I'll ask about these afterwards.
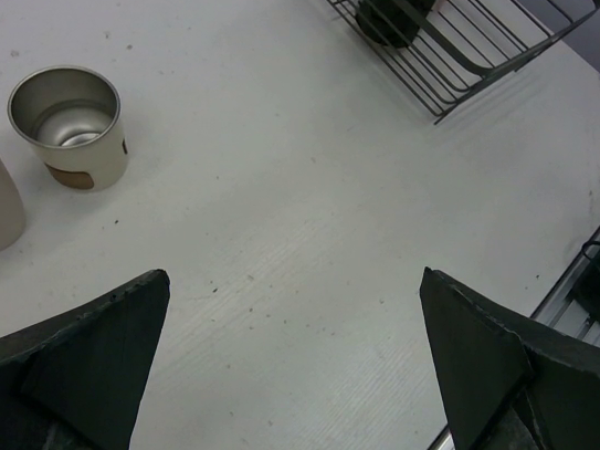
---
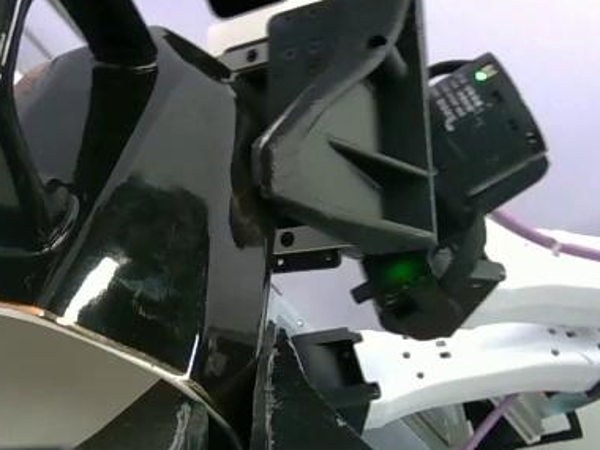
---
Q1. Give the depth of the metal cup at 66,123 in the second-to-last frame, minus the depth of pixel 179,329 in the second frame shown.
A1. 0.275 m

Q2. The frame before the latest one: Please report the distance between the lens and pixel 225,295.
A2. Approximately 0.380 m

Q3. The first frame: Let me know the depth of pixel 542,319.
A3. Approximately 0.433 m

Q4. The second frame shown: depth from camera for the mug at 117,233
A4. Approximately 0.115 m

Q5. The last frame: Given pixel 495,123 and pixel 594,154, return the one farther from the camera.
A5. Pixel 594,154

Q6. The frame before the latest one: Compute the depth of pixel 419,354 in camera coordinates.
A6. Approximately 0.393 m

